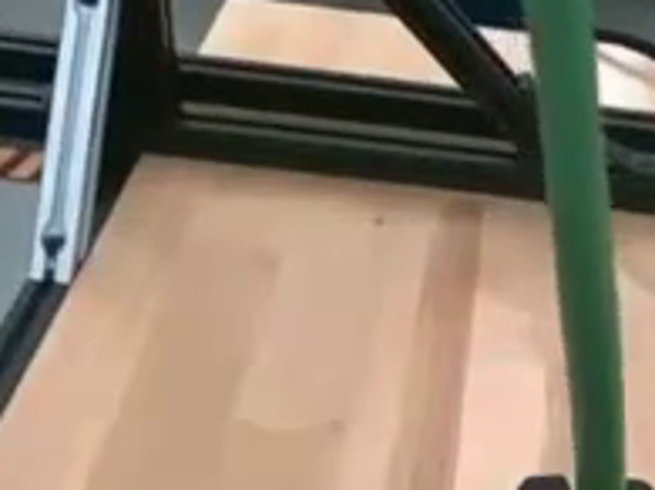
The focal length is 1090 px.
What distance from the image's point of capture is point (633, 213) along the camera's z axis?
569mm

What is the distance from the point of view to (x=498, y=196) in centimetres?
57.8

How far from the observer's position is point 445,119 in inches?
23.88

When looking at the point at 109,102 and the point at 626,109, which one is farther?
the point at 626,109

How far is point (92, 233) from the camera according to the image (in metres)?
0.551

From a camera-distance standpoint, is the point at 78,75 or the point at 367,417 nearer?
the point at 367,417

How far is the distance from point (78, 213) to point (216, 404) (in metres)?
0.126

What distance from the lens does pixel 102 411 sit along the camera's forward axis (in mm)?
460

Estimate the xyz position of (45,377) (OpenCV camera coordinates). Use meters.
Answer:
(-0.116, 0.056, 0.474)

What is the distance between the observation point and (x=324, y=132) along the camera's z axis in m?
0.598

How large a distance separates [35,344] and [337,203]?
0.168 metres

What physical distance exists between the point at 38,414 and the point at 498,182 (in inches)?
10.22

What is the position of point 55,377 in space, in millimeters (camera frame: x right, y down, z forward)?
(-112, 57, 474)

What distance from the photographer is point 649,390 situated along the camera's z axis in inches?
18.35

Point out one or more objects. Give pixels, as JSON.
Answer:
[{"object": "bare stem", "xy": [596, 421]}]

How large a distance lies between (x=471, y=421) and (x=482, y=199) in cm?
15.9

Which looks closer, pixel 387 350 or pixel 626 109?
pixel 387 350

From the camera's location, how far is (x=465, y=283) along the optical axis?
523mm
